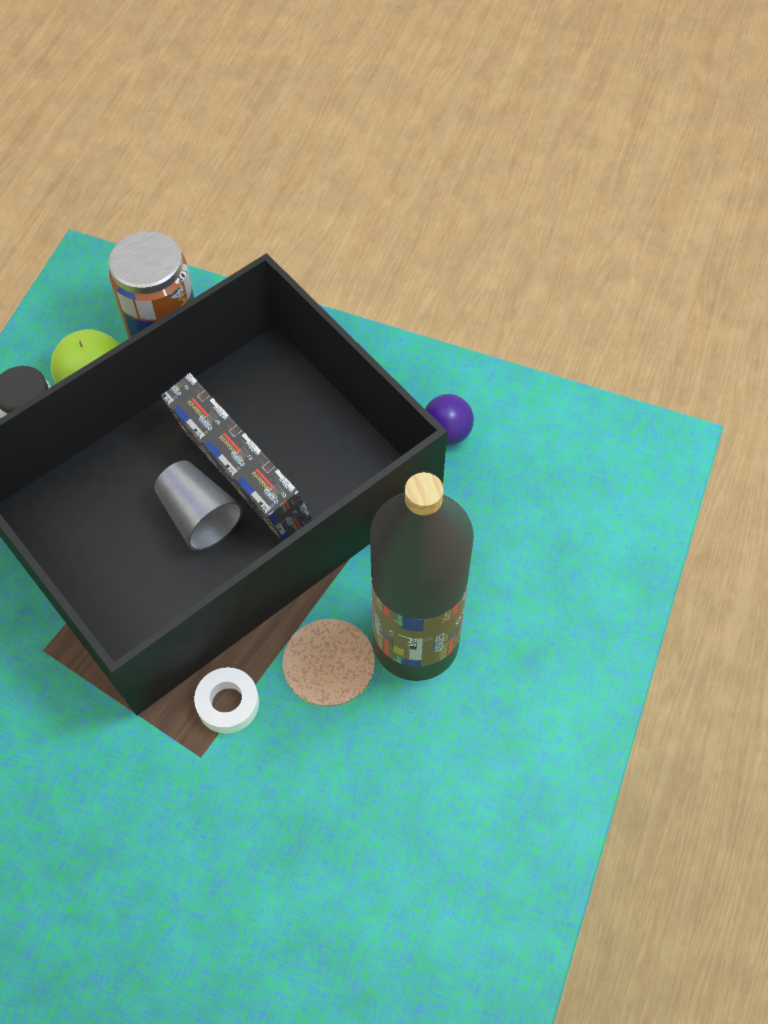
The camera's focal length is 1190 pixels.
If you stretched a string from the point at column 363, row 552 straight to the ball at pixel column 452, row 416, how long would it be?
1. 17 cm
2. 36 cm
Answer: 1.
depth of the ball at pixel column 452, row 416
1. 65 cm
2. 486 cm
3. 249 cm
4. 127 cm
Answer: 4.
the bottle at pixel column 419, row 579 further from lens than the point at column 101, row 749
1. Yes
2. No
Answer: 2.
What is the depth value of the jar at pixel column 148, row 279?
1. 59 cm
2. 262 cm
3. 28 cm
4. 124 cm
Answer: 4.
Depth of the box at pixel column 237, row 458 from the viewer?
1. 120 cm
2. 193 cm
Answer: 1.
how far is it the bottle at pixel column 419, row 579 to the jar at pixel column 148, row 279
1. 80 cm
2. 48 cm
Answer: 2.
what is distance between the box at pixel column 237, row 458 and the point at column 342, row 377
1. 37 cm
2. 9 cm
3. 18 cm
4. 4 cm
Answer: 3.
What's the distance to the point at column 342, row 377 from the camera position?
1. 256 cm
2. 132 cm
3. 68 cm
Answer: 2.
